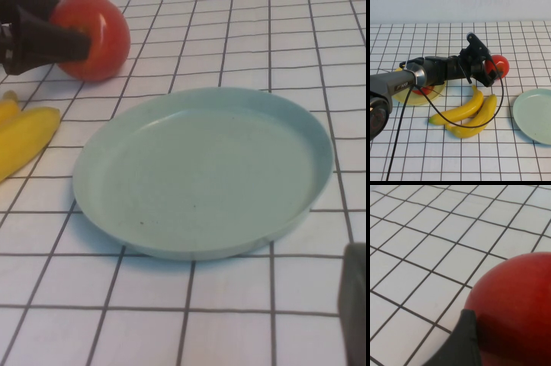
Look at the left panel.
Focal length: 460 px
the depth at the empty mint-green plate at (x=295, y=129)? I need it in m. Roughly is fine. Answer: 0.37 m
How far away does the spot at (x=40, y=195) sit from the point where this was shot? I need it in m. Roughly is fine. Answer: 0.37 m
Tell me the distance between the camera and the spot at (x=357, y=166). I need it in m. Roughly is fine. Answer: 0.34 m
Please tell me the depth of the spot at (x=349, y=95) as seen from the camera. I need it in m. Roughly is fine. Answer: 0.42 m
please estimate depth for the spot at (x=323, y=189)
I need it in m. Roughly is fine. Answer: 0.30 m
